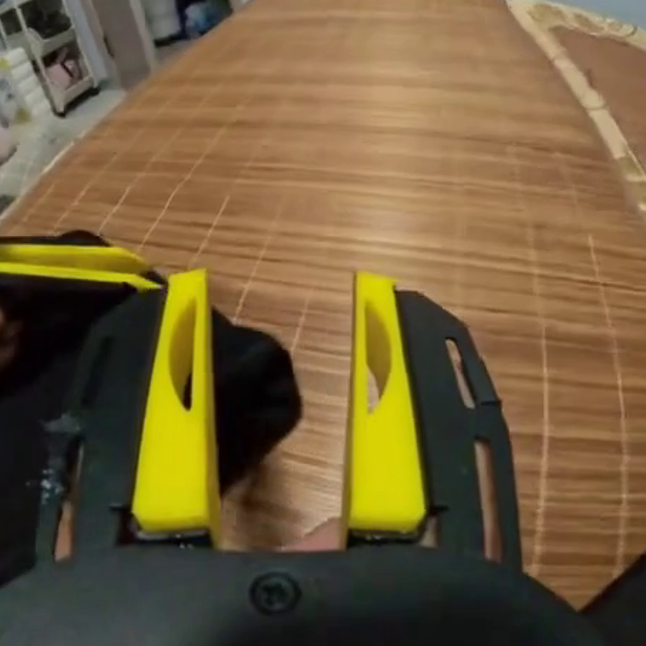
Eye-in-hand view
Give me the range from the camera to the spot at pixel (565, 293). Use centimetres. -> Around 27.0 centimetres.
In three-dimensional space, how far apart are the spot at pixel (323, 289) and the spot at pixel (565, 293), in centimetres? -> Around 18.5 centimetres.
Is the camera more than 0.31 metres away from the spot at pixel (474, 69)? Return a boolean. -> True
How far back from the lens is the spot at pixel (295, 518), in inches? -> Around 8.2 inches.
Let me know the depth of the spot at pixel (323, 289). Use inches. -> Around 11.6 inches.
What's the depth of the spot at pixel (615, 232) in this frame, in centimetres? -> Around 29.9 centimetres.
